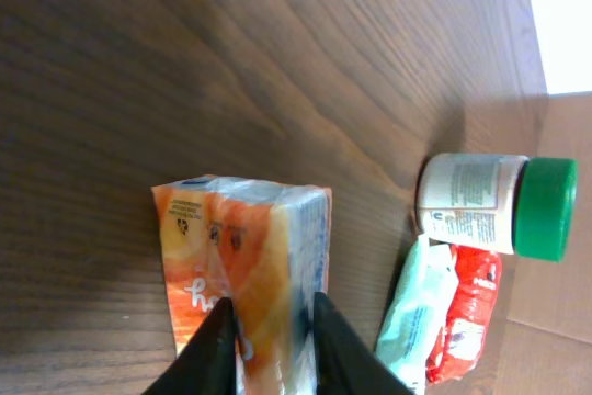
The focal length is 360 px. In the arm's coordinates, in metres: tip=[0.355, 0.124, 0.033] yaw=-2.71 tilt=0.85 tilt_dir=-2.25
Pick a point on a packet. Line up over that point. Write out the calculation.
Packet: pixel (246, 226)
Spot straight below the gripper: (265, 326)
Offset right in the image ≈ -0.012 m
Offset up in the image ≈ 0.029 m
Image right, in the arm's axes = (cos(yaw), sin(yaw)) = (cos(-2.71), sin(-2.71)) = (-0.908, -0.418)
Image up, in the arm's axes = (-sin(yaw), cos(yaw)) = (0.418, -0.908)
Move = offset right · image right + offset up · image up = -0.012 · (-0.908, -0.418) + 0.029 · (0.418, -0.908) = (0.023, -0.021) m
Goal = tip + move = (0.355, 0.124) + (0.023, -0.021) = (0.378, 0.103) m
Length of the move = √(0.023² + (-0.021)²) = 0.031 m
Lined up before moving (within 0.02 m)? 0.031 ≥ 0.02, so no
